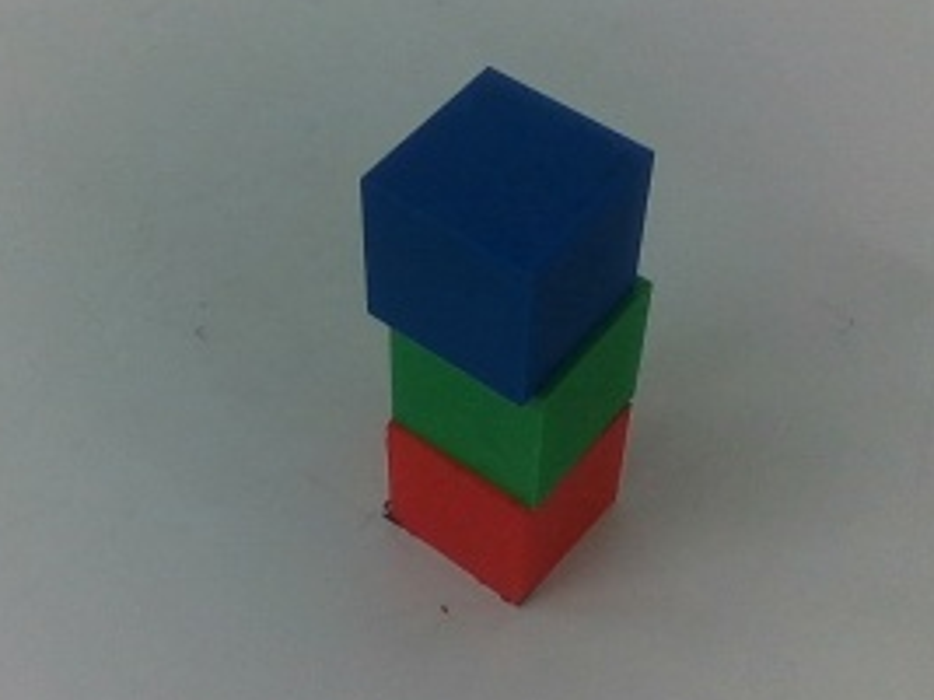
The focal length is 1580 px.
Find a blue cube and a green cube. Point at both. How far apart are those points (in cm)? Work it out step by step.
Blue cube: at (508, 187), depth ~ 36.1 cm
Green cube: at (515, 439), depth ~ 40.3 cm
Offset across the image ~ 6.1 cm
Depth offset = 40.3 - 36.1 = 4.2 cm
Straight-line distance = sqrt(offset across the image**2 + depth offset**2) = sqrt(6.1**2 + 4.2**2) = 7.4 cm
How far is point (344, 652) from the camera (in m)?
0.46
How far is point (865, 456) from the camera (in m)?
0.49
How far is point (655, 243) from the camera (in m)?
0.55
